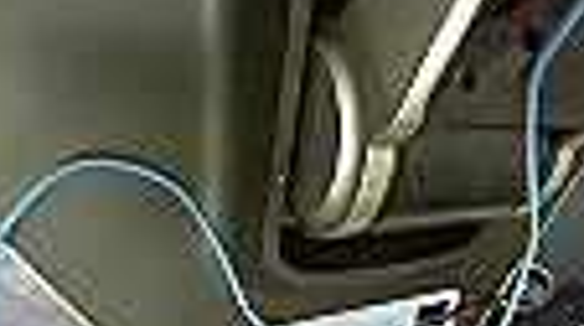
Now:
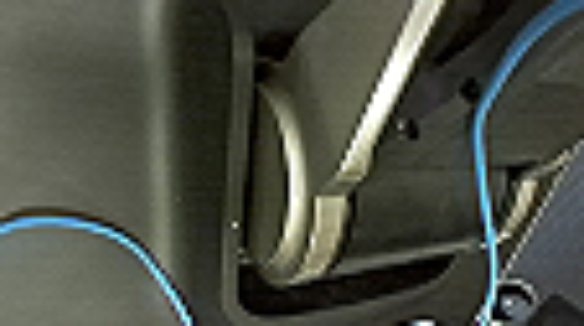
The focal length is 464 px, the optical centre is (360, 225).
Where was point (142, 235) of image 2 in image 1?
[190, 183]
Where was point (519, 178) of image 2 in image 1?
[561, 143]
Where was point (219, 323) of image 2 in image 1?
[260, 275]
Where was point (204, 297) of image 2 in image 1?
[246, 247]
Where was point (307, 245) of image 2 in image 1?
[353, 198]
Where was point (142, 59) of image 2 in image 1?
[199, 10]
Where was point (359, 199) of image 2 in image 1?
[406, 154]
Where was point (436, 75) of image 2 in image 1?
[495, 26]
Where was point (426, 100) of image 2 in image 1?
[485, 51]
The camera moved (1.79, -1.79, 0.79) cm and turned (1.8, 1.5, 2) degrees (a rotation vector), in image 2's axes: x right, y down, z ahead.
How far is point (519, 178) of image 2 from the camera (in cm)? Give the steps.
Match in image 1: (561, 143)
Lens distortion: small
Without the rotation = (561, 143) rotated by (-1.8, -1.5, -2) degrees = (543, 152)
Shift in y = 152 − 178 = -26 px
Pixels from centre = 152 − 225 = -73 px
Depth = (focal length × move down − pixels from centre × move ahead) / shift = (464 × (-1.79) − (-73) × 0.79) / (-26) = (-830.56 − (-57.67)) / (-26) = -772.89 / (-26) = 29.7 cm
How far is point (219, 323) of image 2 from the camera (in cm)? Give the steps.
Match in image 1: (260, 275)
Lens distortion: small
Without the rotation = (260, 275) rotated by (-1.8, -1.5, -2) degrees = (249, 294)
Shift in x = 249 − 219 = 30 px
Pixels from centre = 249 − 360 = -111 px
Depth = (focal length × move right − pixels from centre × move ahead) / shift = (464 × 1.79 − (-111) × 0.79) / 30 = (830.56 − (-87.69)) / 30 = 918.25 / 30 = 30.6 cm
